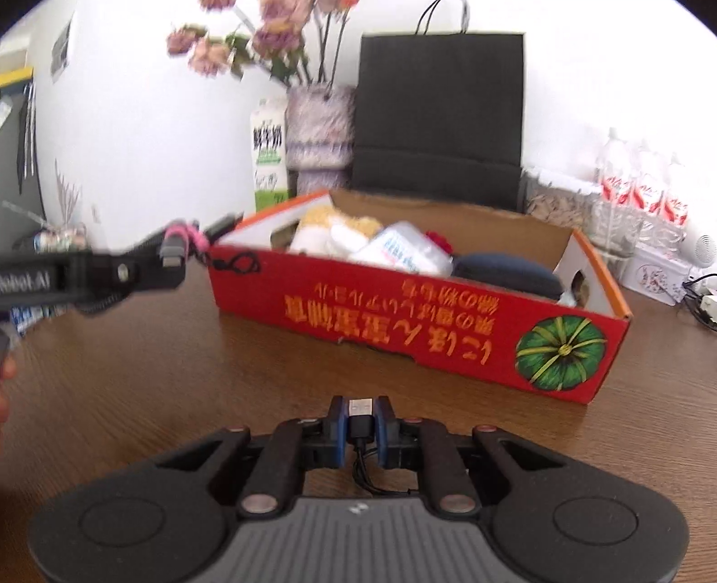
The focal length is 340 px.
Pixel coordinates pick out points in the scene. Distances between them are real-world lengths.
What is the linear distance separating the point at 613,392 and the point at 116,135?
4.802ft

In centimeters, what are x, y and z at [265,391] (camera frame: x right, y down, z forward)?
(-6.1, 6.4, 20.7)

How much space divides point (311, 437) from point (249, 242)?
0.26 metres

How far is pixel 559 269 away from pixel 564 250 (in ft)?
0.08

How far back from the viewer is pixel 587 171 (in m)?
0.44

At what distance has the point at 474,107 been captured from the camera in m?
0.40

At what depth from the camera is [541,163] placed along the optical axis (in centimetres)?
47.6

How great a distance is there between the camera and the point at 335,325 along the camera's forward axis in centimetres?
24.4

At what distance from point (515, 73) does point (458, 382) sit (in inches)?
15.76

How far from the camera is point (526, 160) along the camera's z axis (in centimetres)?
48.6

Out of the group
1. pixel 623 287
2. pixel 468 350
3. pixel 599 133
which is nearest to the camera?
pixel 468 350

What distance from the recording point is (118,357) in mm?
235

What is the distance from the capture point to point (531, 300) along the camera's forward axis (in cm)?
17.2

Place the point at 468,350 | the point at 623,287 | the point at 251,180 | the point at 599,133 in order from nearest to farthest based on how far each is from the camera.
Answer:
the point at 468,350, the point at 623,287, the point at 599,133, the point at 251,180

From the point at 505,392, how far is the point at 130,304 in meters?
0.38

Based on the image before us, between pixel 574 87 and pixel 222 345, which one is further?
pixel 574 87

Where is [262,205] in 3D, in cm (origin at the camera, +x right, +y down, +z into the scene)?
(-18.7, -17.2, 63.0)

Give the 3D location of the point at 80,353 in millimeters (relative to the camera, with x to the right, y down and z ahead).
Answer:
(-265, 50, 237)

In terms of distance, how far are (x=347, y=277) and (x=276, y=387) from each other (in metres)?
0.09

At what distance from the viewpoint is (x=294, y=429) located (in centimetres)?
8.7

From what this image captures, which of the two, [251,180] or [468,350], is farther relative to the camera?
[251,180]

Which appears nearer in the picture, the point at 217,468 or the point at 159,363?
the point at 217,468

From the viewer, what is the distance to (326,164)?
523 millimetres
